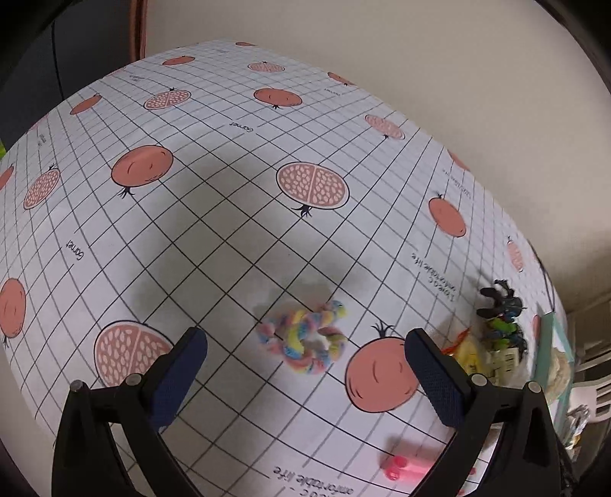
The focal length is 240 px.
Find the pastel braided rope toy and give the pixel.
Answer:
(305, 340)

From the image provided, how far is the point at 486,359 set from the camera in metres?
0.187

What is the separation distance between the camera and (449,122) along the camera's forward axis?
36.4cm

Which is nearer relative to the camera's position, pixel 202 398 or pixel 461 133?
pixel 202 398

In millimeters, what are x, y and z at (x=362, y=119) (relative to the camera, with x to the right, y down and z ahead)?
(91, -224, 307)

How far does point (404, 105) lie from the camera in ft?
1.303

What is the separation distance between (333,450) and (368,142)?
0.335 metres

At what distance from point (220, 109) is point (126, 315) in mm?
258

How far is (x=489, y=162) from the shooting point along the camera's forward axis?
0.358 m

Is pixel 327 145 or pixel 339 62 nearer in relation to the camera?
pixel 327 145

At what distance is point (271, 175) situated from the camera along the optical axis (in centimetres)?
20.7

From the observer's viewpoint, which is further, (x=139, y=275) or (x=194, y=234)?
(x=194, y=234)

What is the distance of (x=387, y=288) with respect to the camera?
18.8 cm

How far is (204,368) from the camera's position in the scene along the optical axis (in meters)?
0.129

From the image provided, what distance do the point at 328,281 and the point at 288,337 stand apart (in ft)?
0.173

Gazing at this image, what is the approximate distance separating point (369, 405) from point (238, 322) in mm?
112

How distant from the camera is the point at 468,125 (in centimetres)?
33.9

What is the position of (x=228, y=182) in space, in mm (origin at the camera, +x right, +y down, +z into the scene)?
(-67, -72, 191)
